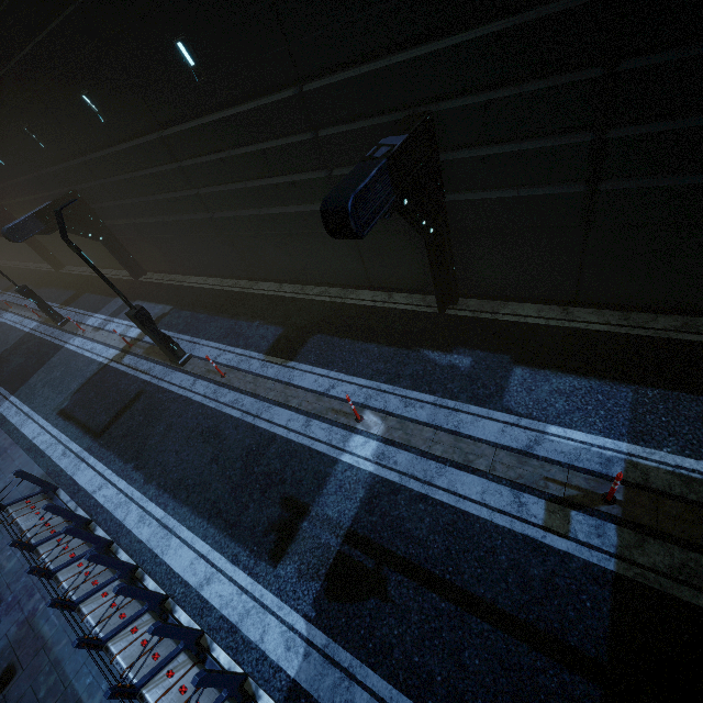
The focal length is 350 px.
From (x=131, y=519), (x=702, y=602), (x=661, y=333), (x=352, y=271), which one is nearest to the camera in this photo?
(x=702, y=602)

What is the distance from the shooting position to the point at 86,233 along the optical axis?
17547 mm

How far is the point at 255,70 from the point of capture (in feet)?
27.6

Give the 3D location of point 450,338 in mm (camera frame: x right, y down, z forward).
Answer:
(2660, -338, 9406)

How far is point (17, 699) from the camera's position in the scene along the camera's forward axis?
672 cm

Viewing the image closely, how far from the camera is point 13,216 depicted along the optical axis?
78.2ft

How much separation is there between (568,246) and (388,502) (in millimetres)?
6870

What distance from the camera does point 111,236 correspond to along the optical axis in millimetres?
18281

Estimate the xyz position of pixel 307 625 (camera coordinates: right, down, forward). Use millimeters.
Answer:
(-764, 4706, 6035)

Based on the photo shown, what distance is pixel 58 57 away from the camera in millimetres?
10906

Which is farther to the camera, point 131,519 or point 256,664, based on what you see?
point 131,519

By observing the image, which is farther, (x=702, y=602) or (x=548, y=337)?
(x=548, y=337)

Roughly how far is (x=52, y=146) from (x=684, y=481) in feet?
77.5

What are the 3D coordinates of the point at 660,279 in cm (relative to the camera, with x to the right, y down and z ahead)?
(662, -154, 753)

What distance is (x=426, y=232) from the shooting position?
8219 mm

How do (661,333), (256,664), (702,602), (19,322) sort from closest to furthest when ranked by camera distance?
1. (702,602)
2. (256,664)
3. (661,333)
4. (19,322)

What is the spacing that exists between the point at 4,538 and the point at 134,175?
1269cm

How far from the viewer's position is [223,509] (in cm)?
809

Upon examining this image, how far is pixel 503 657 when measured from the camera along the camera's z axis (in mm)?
5012

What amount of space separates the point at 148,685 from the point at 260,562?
228 centimetres

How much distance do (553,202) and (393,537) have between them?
290 inches

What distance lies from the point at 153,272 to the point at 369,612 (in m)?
20.1

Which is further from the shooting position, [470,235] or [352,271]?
[352,271]
